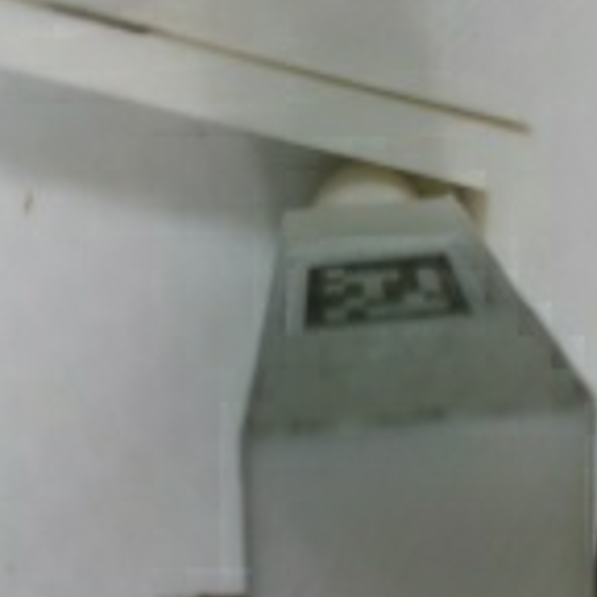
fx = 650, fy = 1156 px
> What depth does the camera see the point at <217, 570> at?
15.6 centimeters
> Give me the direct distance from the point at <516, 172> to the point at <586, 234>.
1.4 centimeters
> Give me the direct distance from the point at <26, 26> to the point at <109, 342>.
4.7 centimeters
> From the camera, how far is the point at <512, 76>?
11.0 centimeters
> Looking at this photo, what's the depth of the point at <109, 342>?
15.1 centimeters
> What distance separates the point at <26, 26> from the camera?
11.6 centimeters
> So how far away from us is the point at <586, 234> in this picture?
11.2 centimeters
